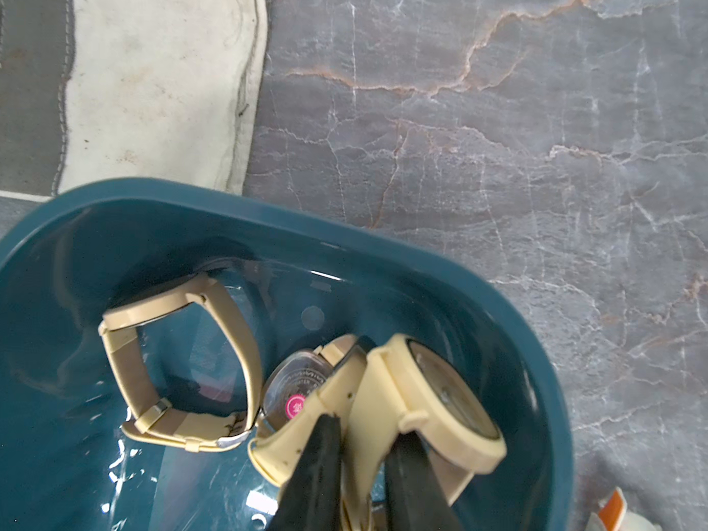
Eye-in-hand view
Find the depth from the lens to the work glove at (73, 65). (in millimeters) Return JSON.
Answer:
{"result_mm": 152}
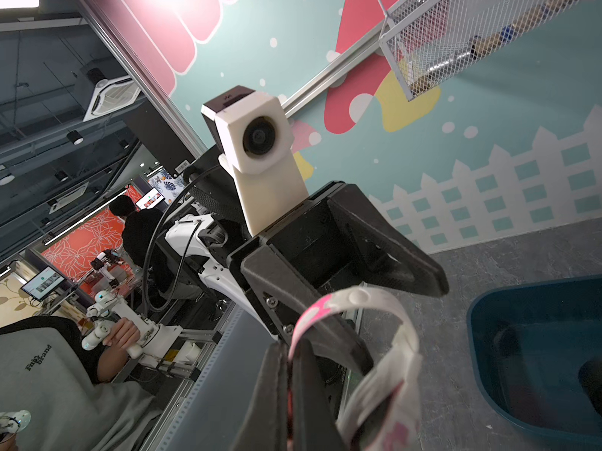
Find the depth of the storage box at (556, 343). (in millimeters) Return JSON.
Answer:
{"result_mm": 347}
